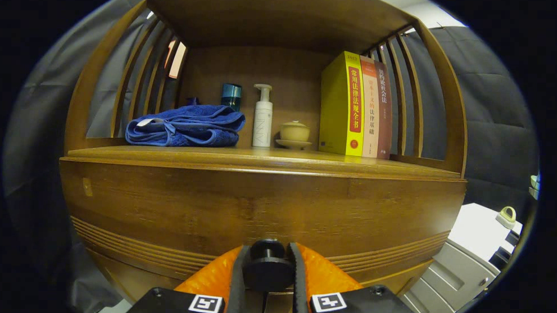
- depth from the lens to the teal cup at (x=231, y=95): 0.511 metres
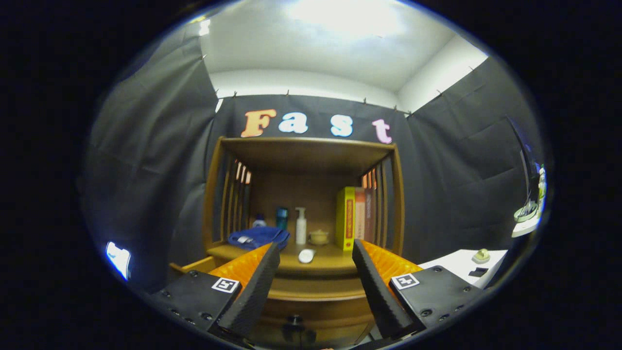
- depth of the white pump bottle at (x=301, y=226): 0.746 metres
